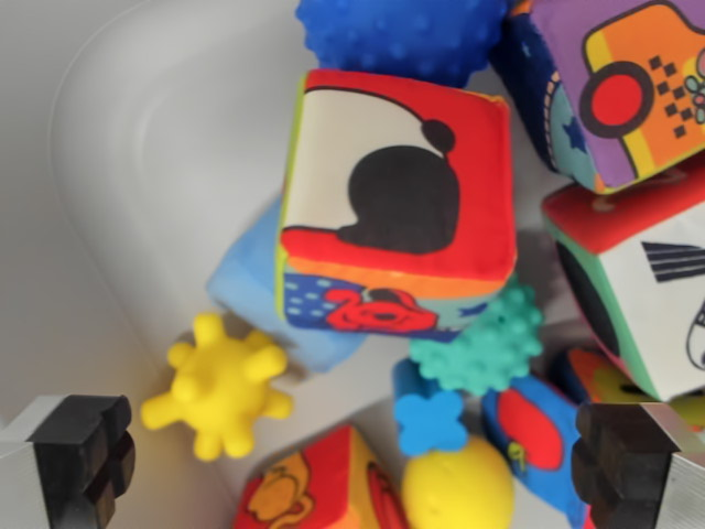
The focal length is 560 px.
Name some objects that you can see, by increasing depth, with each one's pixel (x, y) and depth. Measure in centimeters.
1. blue rubber toy: [441, 42], 20.4 cm
2. teal bumpy toy: [499, 347], 25.6 cm
3. blue fabric block: [242, 283], 26.6 cm
4. yellow knobby toy: [220, 386], 27.3 cm
5. blue fabric block: [531, 423], 29.1 cm
6. yellow ball: [472, 487], 29.2 cm
7. blue rubber toy: [426, 416], 29.3 cm

